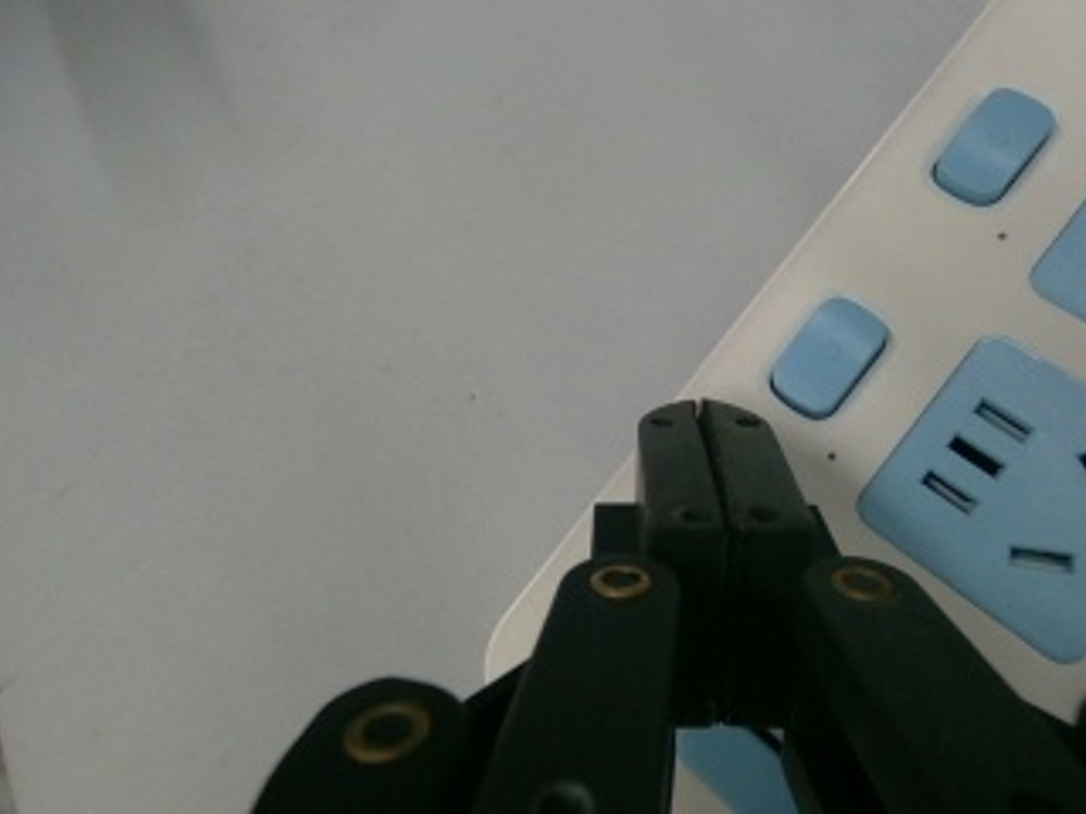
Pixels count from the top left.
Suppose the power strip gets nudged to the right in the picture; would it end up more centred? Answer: no
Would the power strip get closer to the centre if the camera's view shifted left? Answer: no
